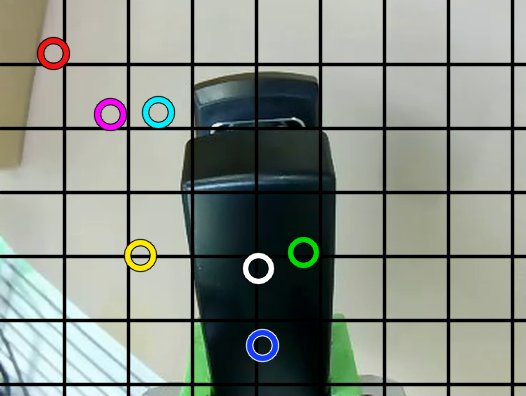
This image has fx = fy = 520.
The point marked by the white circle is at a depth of 10.1 cm.
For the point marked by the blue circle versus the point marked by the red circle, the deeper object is the point marked by the red circle.
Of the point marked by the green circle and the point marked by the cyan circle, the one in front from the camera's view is the point marked by the green circle.
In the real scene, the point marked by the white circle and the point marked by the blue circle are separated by 2.0 cm, point to point.
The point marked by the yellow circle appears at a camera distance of 32.6 cm.
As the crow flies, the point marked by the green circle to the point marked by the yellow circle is 24.3 cm.
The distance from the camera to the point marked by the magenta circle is 31.8 cm.
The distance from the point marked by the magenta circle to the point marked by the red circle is 6.9 cm.
